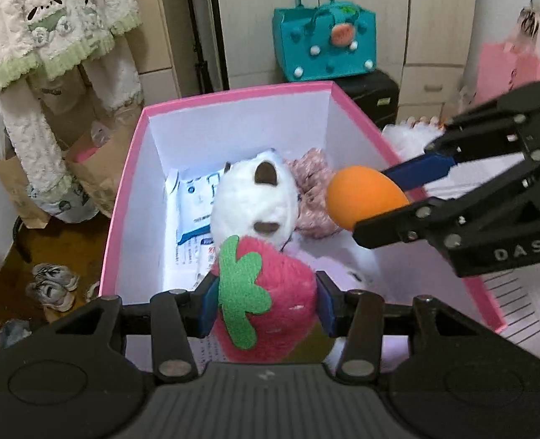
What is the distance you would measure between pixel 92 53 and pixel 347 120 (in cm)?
75.9

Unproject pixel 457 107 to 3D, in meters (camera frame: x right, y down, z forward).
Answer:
(0.810, -0.469, 1.102)

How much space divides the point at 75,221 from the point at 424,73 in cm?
148.1

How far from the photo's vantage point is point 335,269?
27.5 centimetres

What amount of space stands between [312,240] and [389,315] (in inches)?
8.04

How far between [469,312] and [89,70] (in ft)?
3.615

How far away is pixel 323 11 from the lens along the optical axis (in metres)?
0.725

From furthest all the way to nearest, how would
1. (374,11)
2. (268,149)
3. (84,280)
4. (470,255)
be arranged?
(84,280), (374,11), (268,149), (470,255)

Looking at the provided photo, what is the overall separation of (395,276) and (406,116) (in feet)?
3.872

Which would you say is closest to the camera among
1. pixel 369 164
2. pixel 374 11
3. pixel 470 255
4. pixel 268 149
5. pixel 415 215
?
pixel 470 255

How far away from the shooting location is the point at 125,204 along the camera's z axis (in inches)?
7.95

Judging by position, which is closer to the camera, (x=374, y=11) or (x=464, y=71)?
(x=374, y=11)

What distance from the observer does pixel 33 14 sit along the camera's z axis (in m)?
0.419

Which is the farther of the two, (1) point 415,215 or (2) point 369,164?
(2) point 369,164

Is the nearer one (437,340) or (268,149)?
(437,340)

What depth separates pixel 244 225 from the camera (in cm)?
22.2

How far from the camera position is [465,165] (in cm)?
37.4

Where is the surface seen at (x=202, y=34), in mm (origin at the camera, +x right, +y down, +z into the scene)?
(-262, -717, 1043)

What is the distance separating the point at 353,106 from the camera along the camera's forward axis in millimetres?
268

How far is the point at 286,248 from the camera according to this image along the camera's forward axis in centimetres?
29.5

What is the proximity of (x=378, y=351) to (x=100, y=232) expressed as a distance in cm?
133.4

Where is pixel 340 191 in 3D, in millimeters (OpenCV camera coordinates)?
(39, -15, 167)

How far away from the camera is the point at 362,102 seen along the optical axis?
0.866 meters
